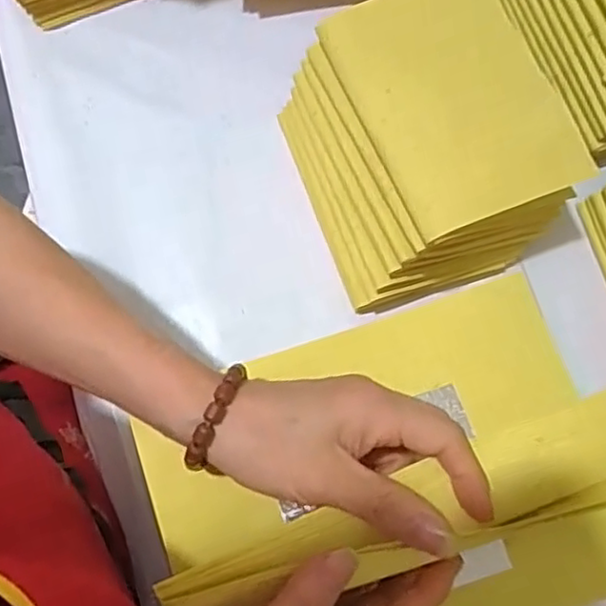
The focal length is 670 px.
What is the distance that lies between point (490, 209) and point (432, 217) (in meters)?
0.032

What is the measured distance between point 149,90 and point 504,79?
0.264m

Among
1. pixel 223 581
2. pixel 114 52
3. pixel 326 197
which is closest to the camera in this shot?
pixel 223 581

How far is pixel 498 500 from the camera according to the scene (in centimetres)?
30.3

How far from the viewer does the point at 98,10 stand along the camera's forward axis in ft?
1.699

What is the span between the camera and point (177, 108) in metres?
0.509

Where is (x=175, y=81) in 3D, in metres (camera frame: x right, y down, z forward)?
(-0.099, -0.172, 0.512)

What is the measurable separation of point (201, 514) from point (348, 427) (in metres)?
0.097

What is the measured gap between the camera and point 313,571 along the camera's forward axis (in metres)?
0.266

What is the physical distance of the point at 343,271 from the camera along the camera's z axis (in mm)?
462

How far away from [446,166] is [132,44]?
0.911 feet

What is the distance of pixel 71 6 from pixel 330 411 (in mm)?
402

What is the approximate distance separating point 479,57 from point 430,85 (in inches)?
1.24

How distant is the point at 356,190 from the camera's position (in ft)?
1.442

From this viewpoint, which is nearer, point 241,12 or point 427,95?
point 427,95

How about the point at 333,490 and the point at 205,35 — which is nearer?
the point at 333,490

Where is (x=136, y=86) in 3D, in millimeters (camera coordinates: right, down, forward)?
(-129, -167, 507)

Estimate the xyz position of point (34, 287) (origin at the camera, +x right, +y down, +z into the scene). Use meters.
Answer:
(-0.118, -0.007, 0.287)

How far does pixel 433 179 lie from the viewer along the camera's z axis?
1.286ft

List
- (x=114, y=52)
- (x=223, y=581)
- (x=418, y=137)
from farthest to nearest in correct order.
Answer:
1. (x=114, y=52)
2. (x=418, y=137)
3. (x=223, y=581)

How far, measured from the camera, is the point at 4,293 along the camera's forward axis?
28.5cm

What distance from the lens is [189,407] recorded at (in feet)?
0.926
